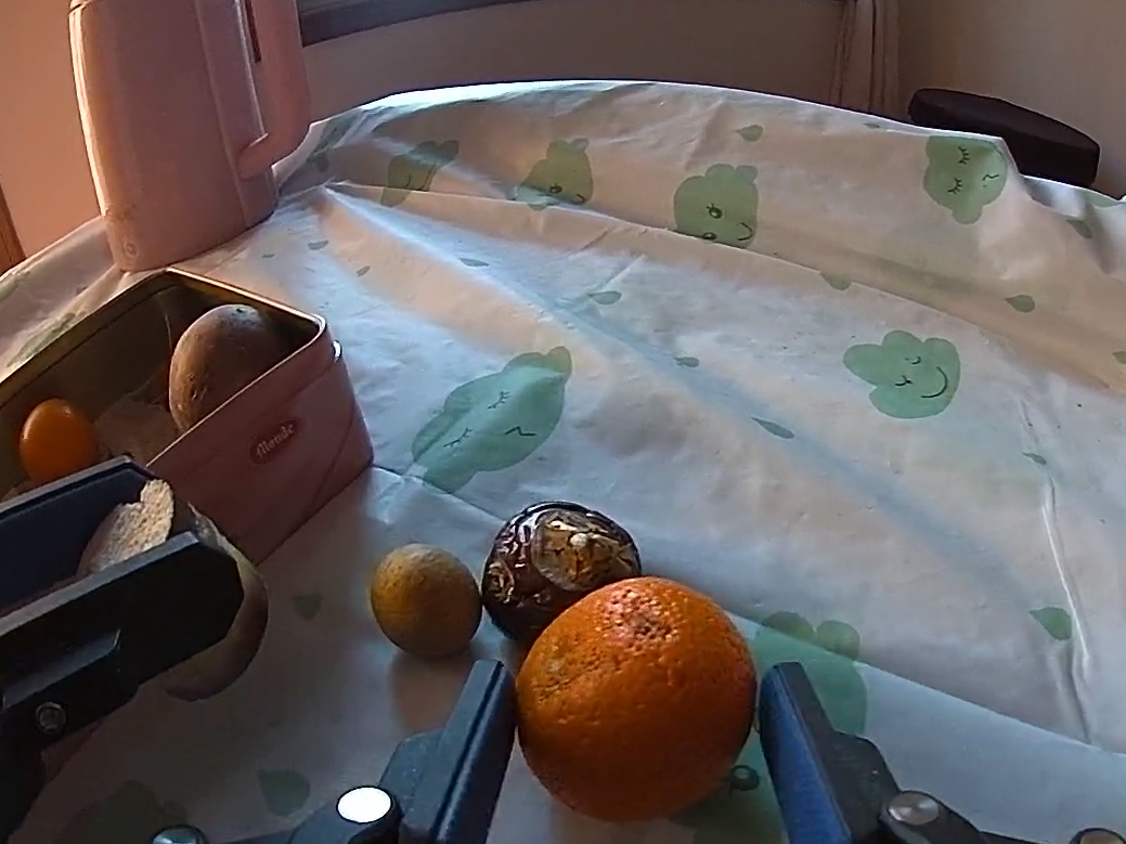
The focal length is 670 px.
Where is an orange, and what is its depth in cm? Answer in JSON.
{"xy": [634, 690], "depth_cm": 10.2}
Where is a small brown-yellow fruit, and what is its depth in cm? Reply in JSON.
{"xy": [423, 598], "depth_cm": 13.8}
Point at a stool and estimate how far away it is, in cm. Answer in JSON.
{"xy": [1044, 147], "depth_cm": 134.9}
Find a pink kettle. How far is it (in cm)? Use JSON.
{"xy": [189, 65], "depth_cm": 27.5}
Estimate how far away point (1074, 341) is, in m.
0.236
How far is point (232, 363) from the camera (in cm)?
17.3
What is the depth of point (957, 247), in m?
0.256
